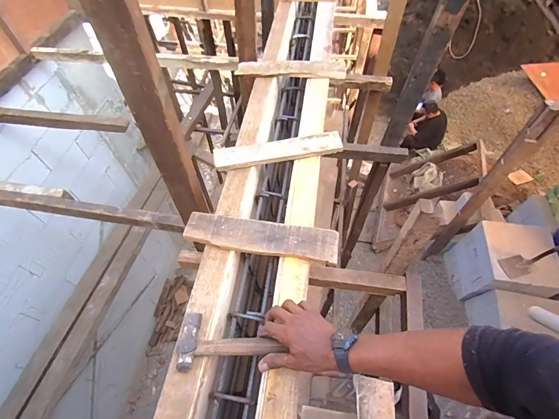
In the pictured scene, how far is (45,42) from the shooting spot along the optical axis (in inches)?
69.11

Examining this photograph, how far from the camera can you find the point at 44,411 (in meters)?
1.65

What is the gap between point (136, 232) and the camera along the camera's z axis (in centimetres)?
201.8

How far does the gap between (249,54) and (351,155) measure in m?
0.60

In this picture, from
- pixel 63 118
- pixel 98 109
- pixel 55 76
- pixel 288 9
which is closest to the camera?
pixel 288 9

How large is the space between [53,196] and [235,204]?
839mm

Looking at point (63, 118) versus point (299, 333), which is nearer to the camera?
point (299, 333)

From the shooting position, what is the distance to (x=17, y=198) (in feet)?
3.71

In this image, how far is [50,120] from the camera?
145.6 cm

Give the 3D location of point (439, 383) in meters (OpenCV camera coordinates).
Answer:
(0.187, 0.203, 0.358)

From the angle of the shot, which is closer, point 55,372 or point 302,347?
point 302,347

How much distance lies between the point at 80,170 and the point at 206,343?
2155 millimetres

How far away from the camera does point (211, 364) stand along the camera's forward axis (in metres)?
0.56

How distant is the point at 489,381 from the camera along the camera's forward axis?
31.1cm

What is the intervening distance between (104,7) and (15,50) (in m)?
1.69

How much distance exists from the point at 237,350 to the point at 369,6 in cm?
231.8

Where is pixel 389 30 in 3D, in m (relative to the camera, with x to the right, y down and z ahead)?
(0.514, -0.844, 1.442)

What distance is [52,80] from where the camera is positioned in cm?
188.1

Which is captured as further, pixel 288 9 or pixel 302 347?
pixel 288 9

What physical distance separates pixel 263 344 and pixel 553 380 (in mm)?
390

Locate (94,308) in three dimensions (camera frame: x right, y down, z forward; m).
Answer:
(-1.069, 0.575, 1.776)

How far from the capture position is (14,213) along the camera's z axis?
5.693ft

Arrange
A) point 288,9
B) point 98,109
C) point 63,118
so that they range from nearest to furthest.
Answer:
point 288,9, point 63,118, point 98,109
